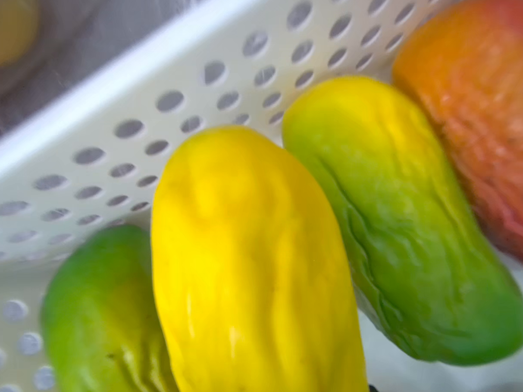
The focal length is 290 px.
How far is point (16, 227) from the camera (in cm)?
10.0
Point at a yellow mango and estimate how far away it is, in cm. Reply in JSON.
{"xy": [256, 303], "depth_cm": 6.2}
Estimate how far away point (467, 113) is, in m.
0.095
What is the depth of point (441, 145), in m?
0.098
